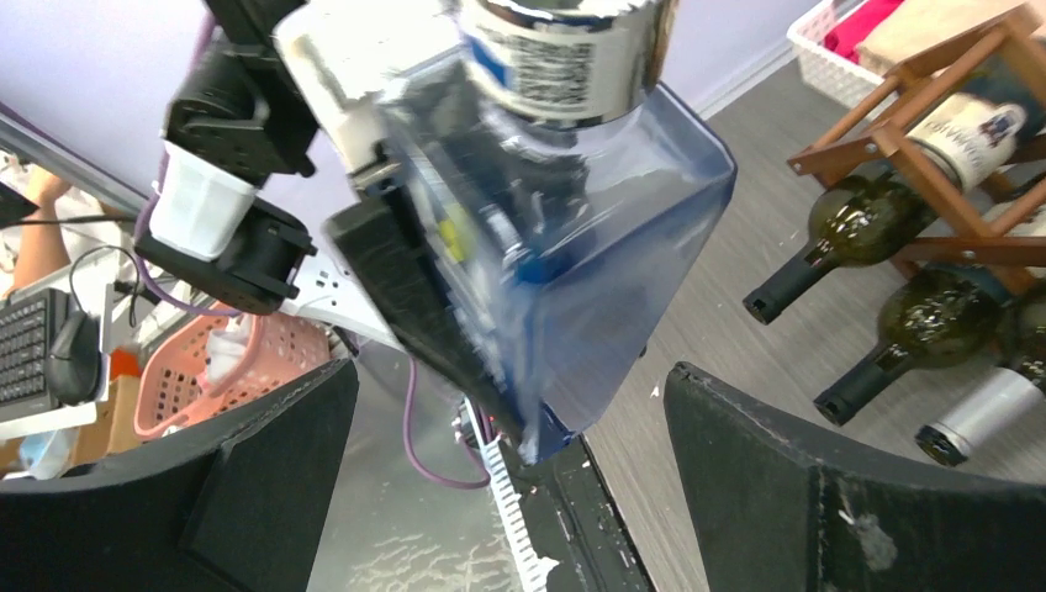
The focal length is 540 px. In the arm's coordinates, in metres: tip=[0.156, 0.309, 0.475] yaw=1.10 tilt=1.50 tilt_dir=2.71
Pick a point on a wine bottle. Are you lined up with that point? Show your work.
Wine bottle: pixel (1008, 394)
Where the gripper would land, going straight down: (753, 577)
Offset right in the image ≈ 0.193 m
Offset up in the image ≈ 0.069 m
Image right, in the arm's axes = (cos(yaw), sin(yaw)) = (cos(1.10), sin(1.10)) = (0.454, 0.891)
Image up, in the arm's axes = (-sin(yaw), cos(yaw)) = (-0.891, 0.454)
Move = offset right × image right + offset up × image up = 0.193 × (0.454, 0.891) + 0.069 × (-0.891, 0.454) = (0.026, 0.203) m
Target = tip + move = (0.156, 0.309) + (0.026, 0.203) = (0.182, 0.512) m
Distance to move = √(0.026² + 0.203²) = 0.205 m
Lined up (within 0.02 m)? 0.205 ≥ 0.02, so no
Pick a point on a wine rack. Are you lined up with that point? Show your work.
Wine rack: pixel (978, 246)
Where the gripper would land, going straight down: (753, 577)
Offset right in the image ≈ 0.219 m
Offset up in the image ≈ 0.171 m
Image right, in the arm's axes = (cos(yaw), sin(yaw)) = (cos(1.10), sin(1.10)) = (0.454, 0.891)
Image up, in the arm's axes = (-sin(yaw), cos(yaw)) = (-0.891, 0.454)
Move = offset right × image right + offset up × image up = 0.219 × (0.454, 0.891) + 0.171 × (-0.891, 0.454) = (-0.053, 0.273) m
Target = tip + move = (0.156, 0.309) + (-0.053, 0.273) = (0.103, 0.582) m
Distance to move = √((-0.053)² + 0.273²) = 0.278 m
Lined up (within 0.02 m)? 0.278 ≥ 0.02, so no
